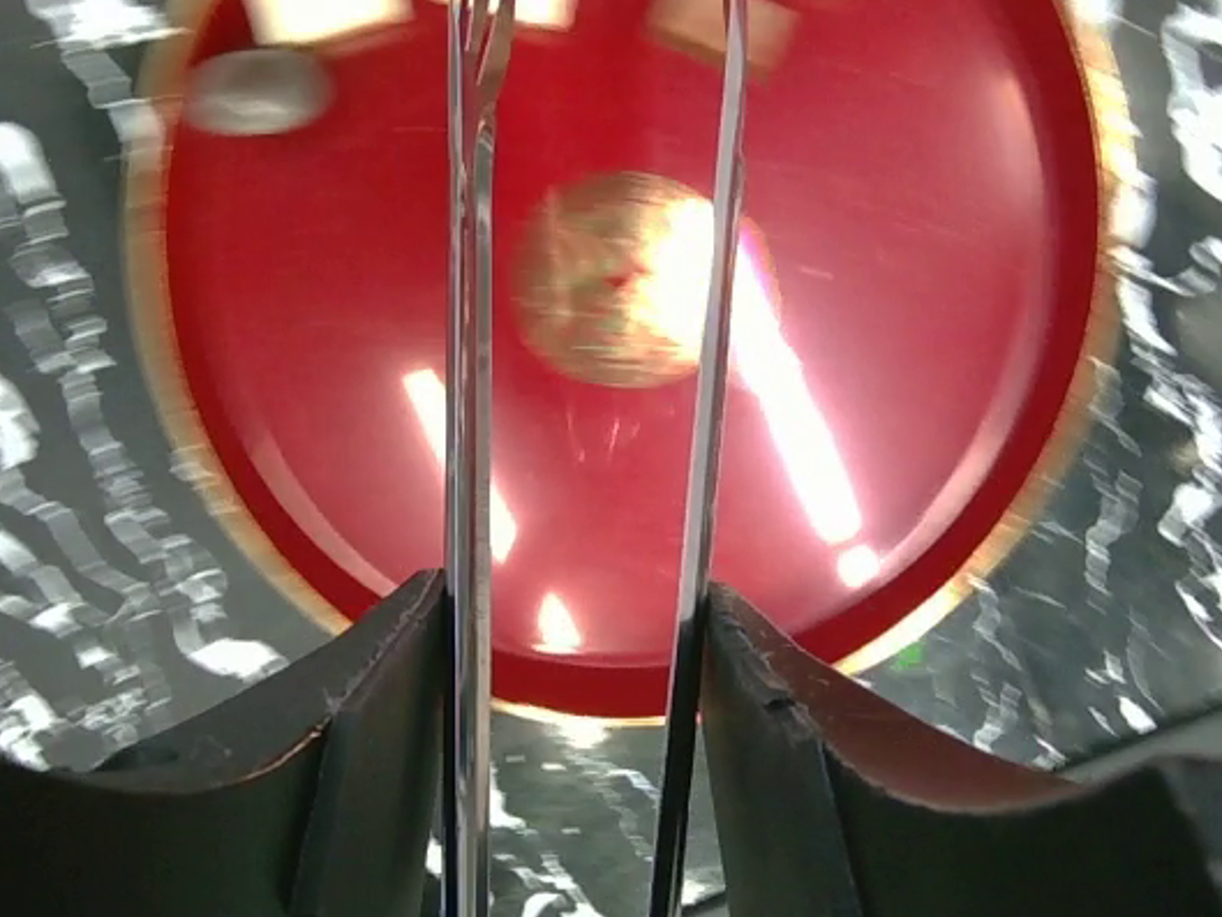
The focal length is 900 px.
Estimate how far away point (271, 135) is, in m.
0.288
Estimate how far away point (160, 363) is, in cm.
31.3
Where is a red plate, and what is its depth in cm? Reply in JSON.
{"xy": [915, 326], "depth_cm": 30.1}
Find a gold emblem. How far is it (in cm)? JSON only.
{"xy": [617, 245], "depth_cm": 29.6}
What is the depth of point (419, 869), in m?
0.121
